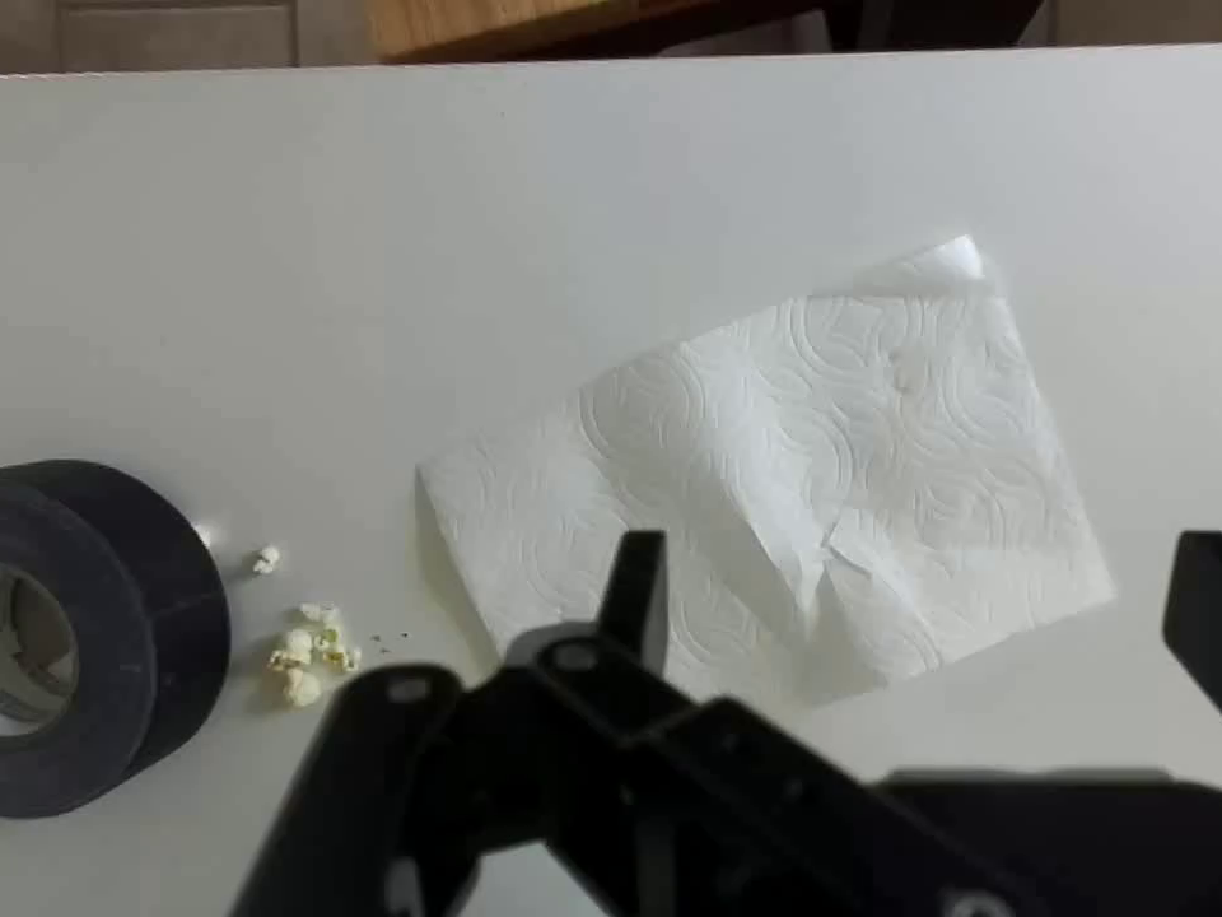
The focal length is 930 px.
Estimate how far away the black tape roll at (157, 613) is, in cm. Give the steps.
Actual span ≈ 15.4 cm
Opposite edges: (73, 460), (73, 810)
Span in pixels = 810 - 460 = 350 px
Distance from the camera = focal length * actual span / span in pixels = 930 * 15.4 / 350 = 40.9 cm
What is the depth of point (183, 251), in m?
0.443
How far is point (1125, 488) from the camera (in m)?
0.422
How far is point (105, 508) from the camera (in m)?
0.402
